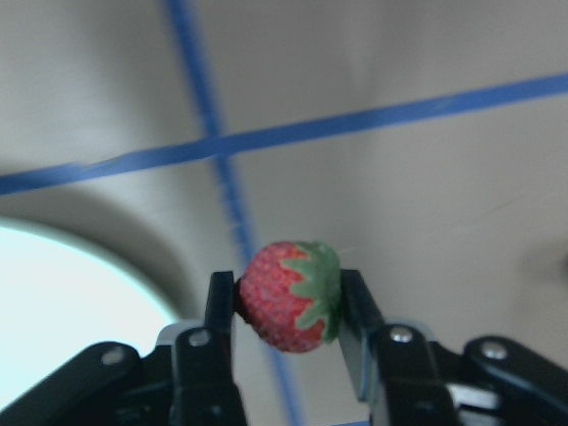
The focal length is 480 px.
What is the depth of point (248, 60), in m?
0.190
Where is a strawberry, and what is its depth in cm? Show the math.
Pixel: (289, 286)
Endpoints: (288, 242), (288, 351)
Apparent size = 351 - 242 = 109 px
Real size ≈ 3.0 cm
Depth = focal length · real size / apparent size = 480 · 3.0 / 109 = 13.2 cm
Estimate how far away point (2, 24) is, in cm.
17.7
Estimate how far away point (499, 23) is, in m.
0.189
